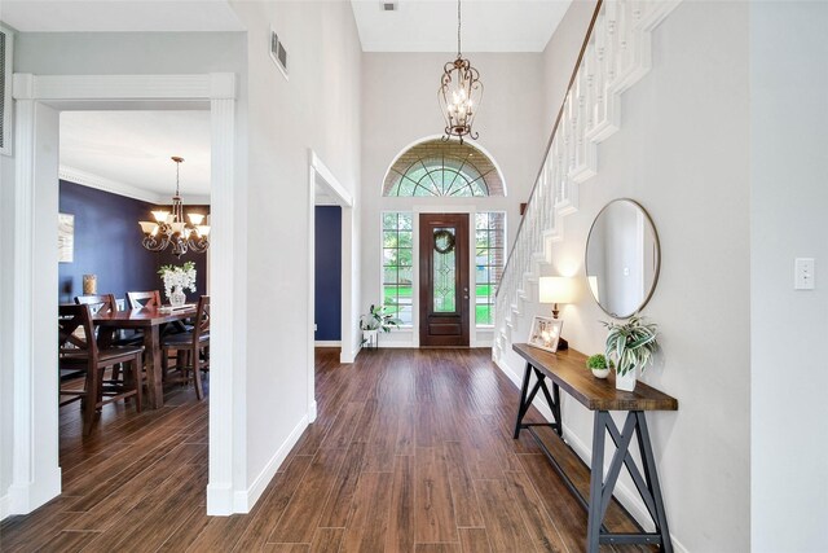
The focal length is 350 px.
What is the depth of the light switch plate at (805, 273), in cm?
135.4
